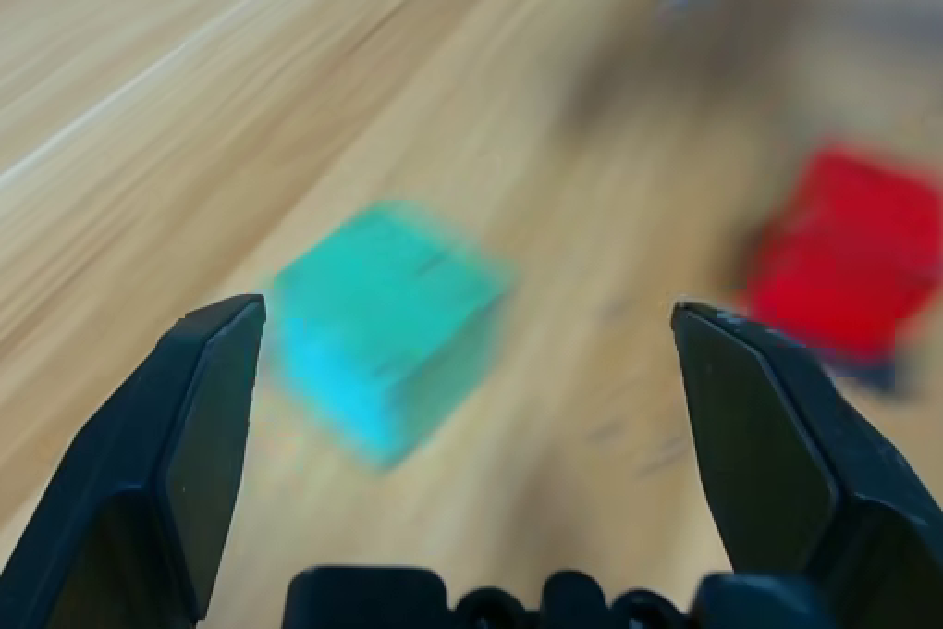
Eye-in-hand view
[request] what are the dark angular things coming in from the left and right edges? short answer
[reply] Gripper fingers
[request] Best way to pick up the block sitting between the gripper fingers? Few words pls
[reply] Straddle it, grip opposite side faces
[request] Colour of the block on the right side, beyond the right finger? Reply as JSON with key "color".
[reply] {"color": "red"}
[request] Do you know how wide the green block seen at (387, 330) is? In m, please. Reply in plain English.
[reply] The green block seen at (387, 330) measures 0.055 metres across.
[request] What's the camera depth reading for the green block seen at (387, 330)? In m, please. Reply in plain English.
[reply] The green block seen at (387, 330) appears at a camera distance of 0.155 metres.
